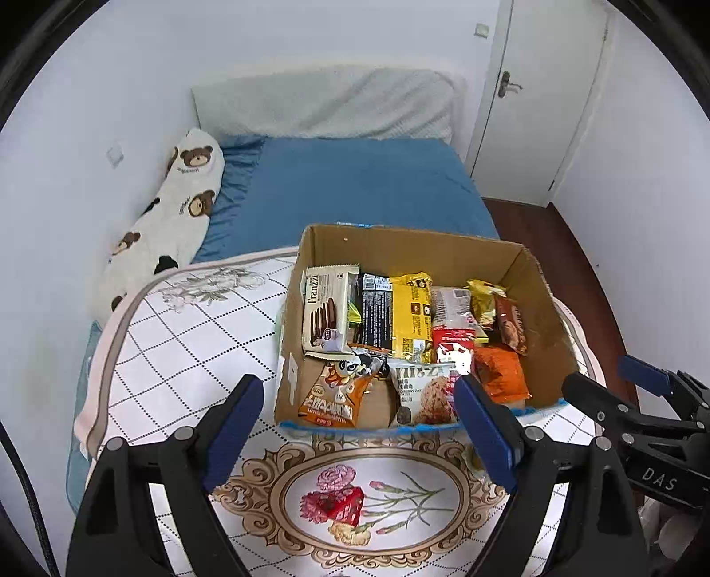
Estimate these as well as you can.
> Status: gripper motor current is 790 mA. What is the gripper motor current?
The gripper motor current is 790 mA.
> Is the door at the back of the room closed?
Yes, the door is closed.
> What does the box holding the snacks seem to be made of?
Brown cardboard
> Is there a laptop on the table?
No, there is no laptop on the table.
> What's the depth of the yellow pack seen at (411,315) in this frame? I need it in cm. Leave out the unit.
34.5
